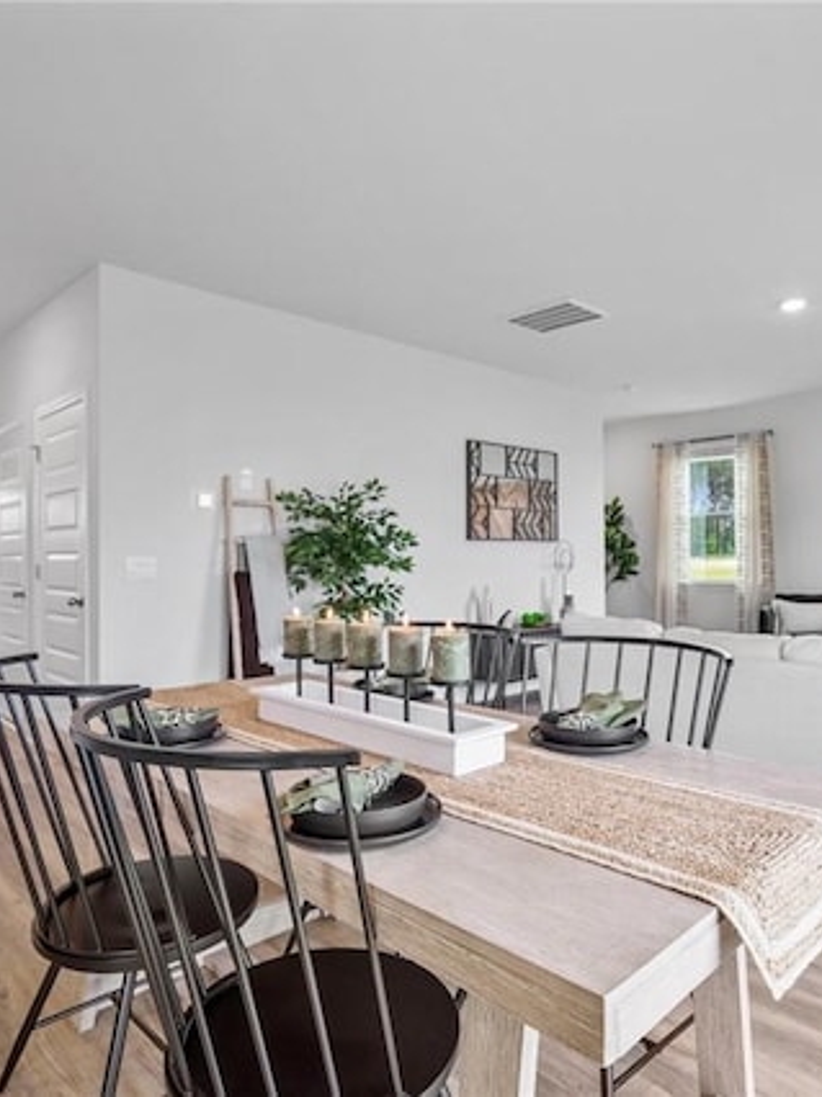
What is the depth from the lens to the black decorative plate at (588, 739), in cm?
159.3
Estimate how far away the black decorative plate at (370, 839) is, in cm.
114.4
